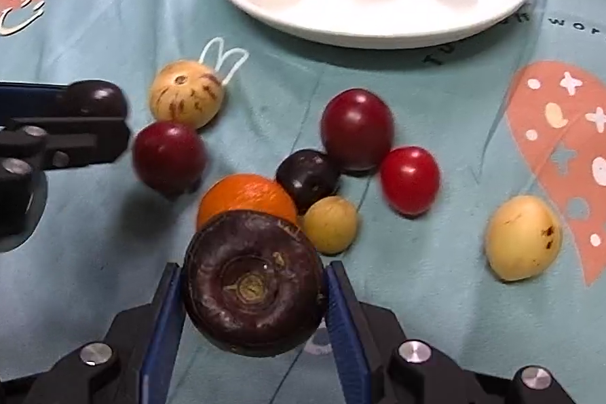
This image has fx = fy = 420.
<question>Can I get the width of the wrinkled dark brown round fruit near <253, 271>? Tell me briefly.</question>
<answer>I'd say 38 mm.</answer>
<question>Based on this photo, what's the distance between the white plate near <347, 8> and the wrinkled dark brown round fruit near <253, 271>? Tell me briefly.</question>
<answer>The distance is about 226 mm.</answer>
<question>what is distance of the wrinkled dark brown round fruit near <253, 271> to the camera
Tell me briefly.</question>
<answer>I'd estimate 109 mm.</answer>
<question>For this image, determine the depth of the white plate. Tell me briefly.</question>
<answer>The camera is 274 mm from the white plate.</answer>
